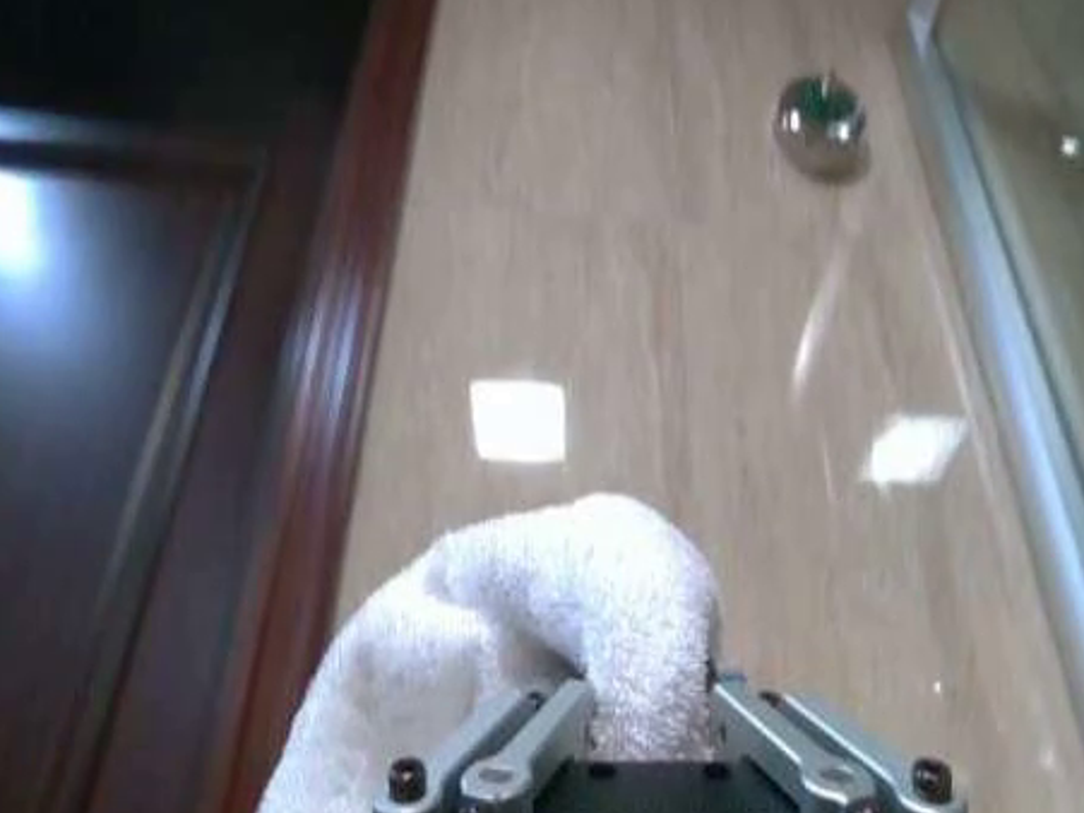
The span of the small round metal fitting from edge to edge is 9.0 cm.
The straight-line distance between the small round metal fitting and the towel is 64.8 cm.
